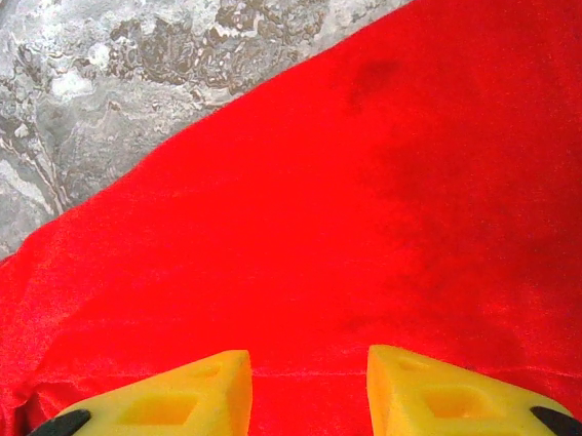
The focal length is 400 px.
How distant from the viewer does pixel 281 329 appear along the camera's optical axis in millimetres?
157

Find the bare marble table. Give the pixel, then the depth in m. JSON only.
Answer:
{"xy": [79, 91], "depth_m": 0.215}

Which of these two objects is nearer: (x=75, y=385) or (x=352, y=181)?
(x=352, y=181)

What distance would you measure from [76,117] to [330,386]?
0.190 metres

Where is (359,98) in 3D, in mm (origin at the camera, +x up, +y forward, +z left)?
(38, 127, -22)

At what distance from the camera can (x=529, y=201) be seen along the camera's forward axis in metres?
0.105

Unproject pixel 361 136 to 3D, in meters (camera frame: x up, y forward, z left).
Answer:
(0.026, 0.129, -0.023)

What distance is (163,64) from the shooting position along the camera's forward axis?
0.584 feet

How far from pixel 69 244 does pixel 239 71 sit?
0.471 ft

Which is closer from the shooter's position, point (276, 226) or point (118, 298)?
point (276, 226)

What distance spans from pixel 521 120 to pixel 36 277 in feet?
0.901

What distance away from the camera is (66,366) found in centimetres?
25.3

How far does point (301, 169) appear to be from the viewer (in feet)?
0.472

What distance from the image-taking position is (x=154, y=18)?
0.177 meters

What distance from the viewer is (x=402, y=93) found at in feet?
0.389

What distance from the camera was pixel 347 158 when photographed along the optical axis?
0.436ft

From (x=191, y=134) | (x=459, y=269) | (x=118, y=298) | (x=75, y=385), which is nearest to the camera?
(x=459, y=269)

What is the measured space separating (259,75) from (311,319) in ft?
0.308
